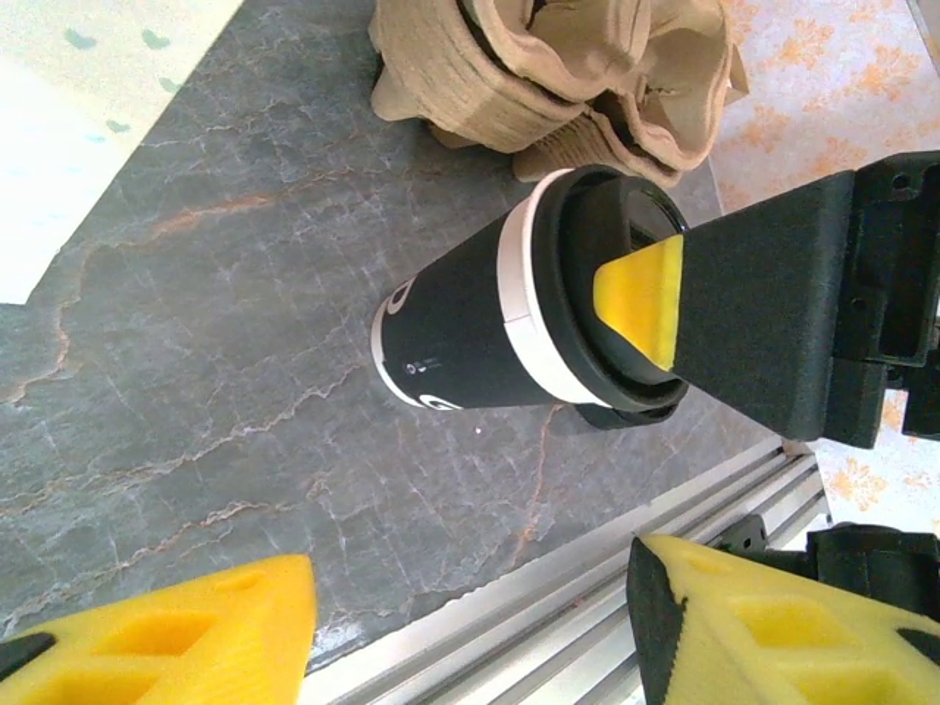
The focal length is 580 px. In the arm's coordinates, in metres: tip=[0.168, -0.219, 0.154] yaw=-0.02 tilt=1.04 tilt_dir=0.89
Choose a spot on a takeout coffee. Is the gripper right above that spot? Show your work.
Takeout coffee: at (470, 315)
Going straight down, the gripper lands at: (164, 550)
Error right in the picture: about 0.068 m
Error up in the picture: about 0.080 m
Picture right, in the arm's axes = (cos(yaw), sin(yaw)) = (cos(-0.02), sin(-0.02)) = (1.000, -0.020)
Picture up, in the arm's axes = (-sin(yaw), cos(yaw)) = (0.020, 1.000)
Move = error right * picture right + error up * picture up = 0.068 * (1.000, -0.020) + 0.080 * (0.020, 1.000) = (0.070, 0.079) m
Goal = tip + move = (0.168, -0.219) + (0.070, 0.079) = (0.238, -0.140) m
Length of the move = sqrt(0.070^2 + 0.079^2) = 0.106 m
Lined up (within 0.02 m)? 0.106 >= 0.02, so no
